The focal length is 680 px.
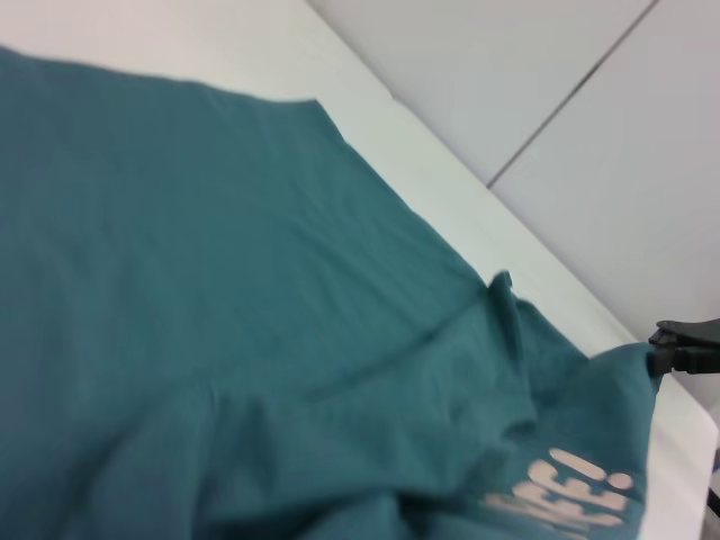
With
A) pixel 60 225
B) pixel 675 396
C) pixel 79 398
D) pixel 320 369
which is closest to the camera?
pixel 79 398

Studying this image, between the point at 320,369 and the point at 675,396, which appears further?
the point at 675,396

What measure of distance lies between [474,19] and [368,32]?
164 millimetres

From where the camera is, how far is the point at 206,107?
20.98 inches

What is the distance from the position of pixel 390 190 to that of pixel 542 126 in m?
0.370

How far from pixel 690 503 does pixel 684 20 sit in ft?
1.822

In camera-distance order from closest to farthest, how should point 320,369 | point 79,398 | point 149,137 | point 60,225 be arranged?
point 79,398, point 60,225, point 320,369, point 149,137

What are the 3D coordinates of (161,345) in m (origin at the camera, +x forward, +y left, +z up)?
(0.312, 0.087, -0.033)

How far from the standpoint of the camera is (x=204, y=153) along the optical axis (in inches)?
18.75

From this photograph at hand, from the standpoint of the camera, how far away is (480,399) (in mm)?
459

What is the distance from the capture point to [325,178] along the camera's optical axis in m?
0.577

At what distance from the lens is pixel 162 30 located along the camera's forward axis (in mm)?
592

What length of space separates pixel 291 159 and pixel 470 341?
206mm

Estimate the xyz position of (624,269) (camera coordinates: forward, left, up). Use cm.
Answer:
(88.6, -34.9, 0.6)

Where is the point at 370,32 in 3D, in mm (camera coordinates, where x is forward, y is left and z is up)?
(1021, -27, 360)

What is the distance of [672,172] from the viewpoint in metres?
0.846

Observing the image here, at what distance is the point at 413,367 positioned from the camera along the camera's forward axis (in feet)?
1.434

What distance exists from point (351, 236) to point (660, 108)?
0.520 meters

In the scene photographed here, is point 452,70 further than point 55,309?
Yes

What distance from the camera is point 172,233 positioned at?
1.250ft

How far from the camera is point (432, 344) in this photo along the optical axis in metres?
0.474

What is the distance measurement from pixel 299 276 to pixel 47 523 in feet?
0.765

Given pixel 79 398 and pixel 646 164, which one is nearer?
pixel 79 398
